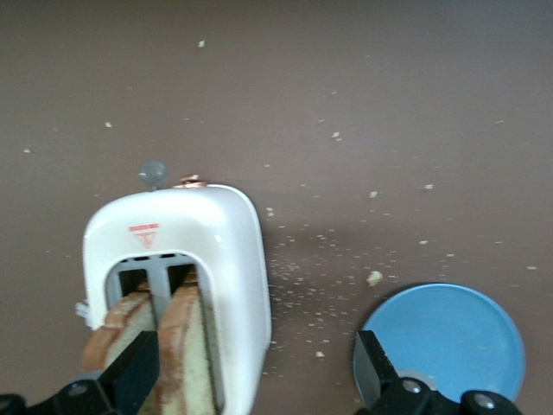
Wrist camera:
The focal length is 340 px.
<question>Measure the blue plate located at (444, 332) for me, longest side.</question>
<answer>approximately 18.5 cm</answer>
<question>Depth estimate for the blue plate located at (444, 332), please.</question>
<answer>approximately 41.6 cm</answer>
